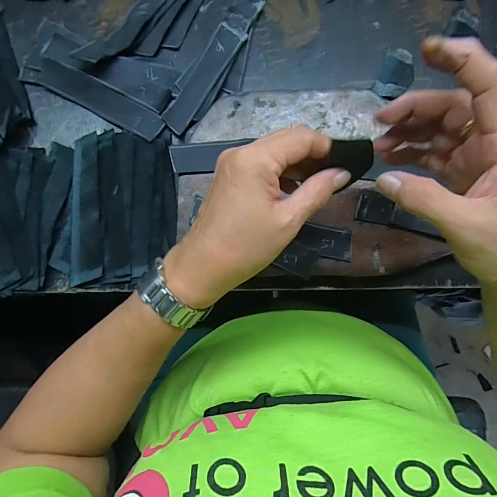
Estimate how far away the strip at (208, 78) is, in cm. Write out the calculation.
Edge pixels: (234, 29), (169, 127)
True span ≈ 11.6 cm
Span in pixels = √((234 − 169)² + (127 − 29)²) = 118 px
Focal length ≈ 320 px
Depth = focal length × true span / span in pixels = 320 × 11.6 / 118 = 31.5 cm
